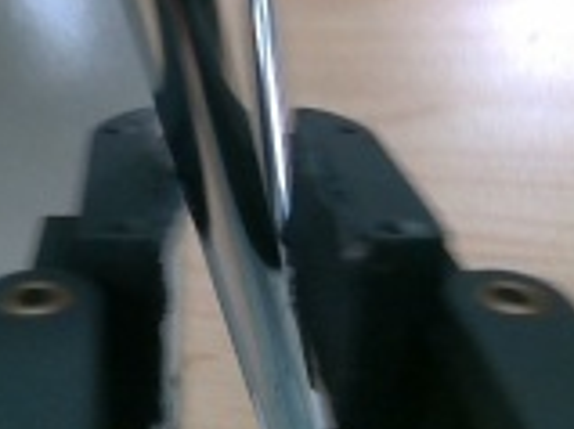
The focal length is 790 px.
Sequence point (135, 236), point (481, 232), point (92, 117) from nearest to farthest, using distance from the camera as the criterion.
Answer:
point (135, 236) < point (481, 232) < point (92, 117)

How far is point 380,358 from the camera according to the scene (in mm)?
80

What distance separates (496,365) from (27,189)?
20.3 centimetres

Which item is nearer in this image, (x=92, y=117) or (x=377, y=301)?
(x=377, y=301)

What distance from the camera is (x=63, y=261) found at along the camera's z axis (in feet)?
0.250

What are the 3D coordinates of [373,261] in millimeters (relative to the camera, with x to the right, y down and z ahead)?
(8, 4, 76)

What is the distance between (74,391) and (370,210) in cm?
3.4

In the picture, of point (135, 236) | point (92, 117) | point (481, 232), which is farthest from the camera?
point (92, 117)

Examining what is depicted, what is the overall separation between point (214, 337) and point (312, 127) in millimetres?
118

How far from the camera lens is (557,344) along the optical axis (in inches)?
2.71

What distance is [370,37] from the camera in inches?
10.88

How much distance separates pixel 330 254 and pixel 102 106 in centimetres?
20.0

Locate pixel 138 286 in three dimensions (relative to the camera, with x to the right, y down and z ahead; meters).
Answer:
(-0.014, 0.007, 0.076)

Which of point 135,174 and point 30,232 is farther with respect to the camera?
point 30,232

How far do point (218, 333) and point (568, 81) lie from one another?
134 mm

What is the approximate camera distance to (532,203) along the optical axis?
224 millimetres

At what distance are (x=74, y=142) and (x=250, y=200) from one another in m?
0.181

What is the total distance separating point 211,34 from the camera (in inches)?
2.92

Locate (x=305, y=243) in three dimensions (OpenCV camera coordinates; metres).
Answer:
(0.002, 0.003, 0.089)

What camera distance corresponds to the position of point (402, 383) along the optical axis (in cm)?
8.1

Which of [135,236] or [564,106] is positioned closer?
[135,236]

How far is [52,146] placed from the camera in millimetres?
253

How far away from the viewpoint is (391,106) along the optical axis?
0.253 meters
